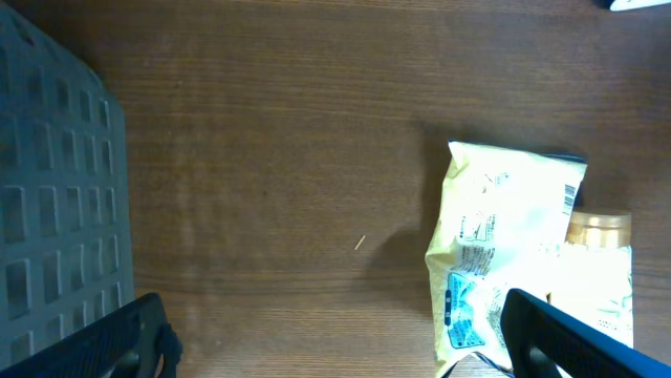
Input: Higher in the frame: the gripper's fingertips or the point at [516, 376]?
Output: The gripper's fingertips.
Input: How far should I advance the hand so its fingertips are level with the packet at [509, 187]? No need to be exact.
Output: 0.19 m.
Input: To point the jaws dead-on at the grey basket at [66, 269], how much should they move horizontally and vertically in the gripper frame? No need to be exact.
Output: Left by 0.17 m / down by 0.07 m.
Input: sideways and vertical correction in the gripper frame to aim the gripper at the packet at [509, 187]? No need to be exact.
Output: Right by 0.15 m / down by 0.05 m.
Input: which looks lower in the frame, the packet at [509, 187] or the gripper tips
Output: The gripper tips.
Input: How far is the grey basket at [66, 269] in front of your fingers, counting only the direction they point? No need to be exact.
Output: 0.10 m.
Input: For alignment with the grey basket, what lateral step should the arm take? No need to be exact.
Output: Left by 0.17 m.
